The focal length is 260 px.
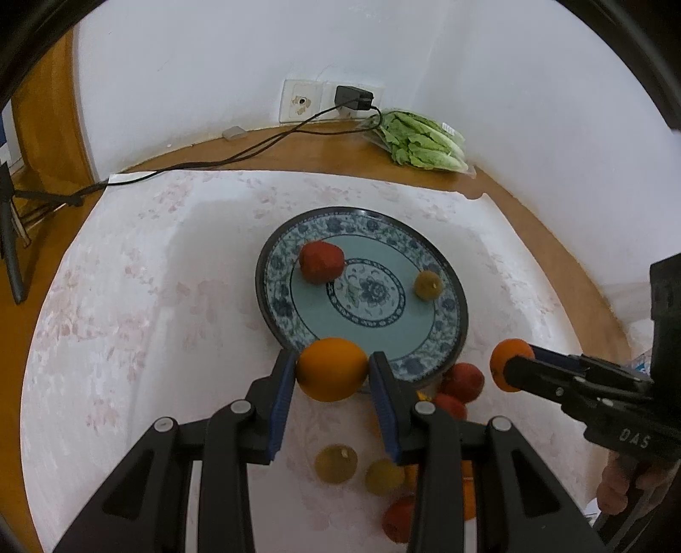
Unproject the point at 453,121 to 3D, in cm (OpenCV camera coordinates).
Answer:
(32.1, -43.9, 51.8)

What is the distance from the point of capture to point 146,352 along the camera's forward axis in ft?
0.474

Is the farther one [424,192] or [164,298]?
[424,192]

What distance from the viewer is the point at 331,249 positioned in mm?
193

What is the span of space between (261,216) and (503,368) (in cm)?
23.9

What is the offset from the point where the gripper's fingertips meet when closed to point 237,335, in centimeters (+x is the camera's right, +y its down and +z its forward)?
(-6.3, -0.4, 3.9)

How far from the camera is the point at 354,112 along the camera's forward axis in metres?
0.478

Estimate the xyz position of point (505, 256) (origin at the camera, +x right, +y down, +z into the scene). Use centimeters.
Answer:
(24.0, -4.7, 29.6)

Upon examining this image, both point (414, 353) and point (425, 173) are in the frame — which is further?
point (425, 173)

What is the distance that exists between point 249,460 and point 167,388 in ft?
0.345

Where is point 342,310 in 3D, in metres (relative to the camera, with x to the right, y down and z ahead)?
(0.010, 0.015, 0.195)

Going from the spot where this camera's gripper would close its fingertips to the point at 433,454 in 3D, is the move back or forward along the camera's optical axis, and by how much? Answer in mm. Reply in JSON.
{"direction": "back", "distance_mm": 73}

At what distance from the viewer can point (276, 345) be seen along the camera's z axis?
172mm

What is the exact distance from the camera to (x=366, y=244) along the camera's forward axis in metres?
0.241

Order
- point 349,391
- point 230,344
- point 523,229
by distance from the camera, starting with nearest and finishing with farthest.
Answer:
point 349,391
point 230,344
point 523,229

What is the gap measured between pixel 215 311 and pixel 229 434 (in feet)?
0.415

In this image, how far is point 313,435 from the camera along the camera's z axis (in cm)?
14.2

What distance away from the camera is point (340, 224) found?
0.243 m

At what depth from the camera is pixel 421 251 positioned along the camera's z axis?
243mm

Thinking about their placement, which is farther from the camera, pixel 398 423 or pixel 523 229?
pixel 523 229

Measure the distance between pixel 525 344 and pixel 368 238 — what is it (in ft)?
0.553

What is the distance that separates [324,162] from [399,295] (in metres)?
0.240

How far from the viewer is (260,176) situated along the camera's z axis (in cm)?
29.4

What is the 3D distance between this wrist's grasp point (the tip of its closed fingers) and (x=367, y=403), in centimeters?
5.6

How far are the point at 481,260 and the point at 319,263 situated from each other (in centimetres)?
21.5

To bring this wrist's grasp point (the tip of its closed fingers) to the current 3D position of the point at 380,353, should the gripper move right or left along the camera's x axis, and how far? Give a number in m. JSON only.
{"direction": "right", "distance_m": 0.024}

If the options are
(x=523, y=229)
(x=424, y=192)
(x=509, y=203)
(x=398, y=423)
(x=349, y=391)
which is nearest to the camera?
(x=398, y=423)
